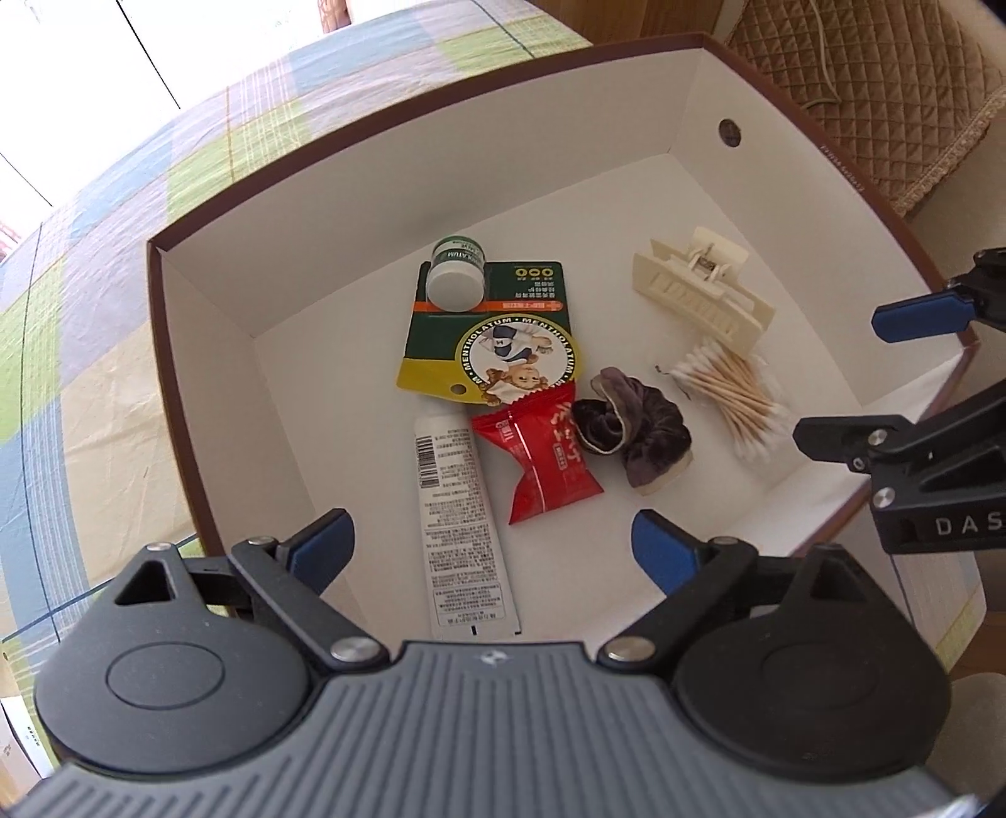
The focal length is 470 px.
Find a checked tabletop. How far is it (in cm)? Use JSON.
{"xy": [95, 353], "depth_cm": 28.3}
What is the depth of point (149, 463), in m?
0.258
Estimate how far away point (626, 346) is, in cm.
26.8
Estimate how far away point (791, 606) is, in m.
0.062
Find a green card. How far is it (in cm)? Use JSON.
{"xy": [503, 353], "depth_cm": 24.5}
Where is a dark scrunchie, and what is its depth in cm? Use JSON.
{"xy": [635, 435], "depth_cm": 22.1}
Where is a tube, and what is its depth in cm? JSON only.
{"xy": [463, 529], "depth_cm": 22.5}
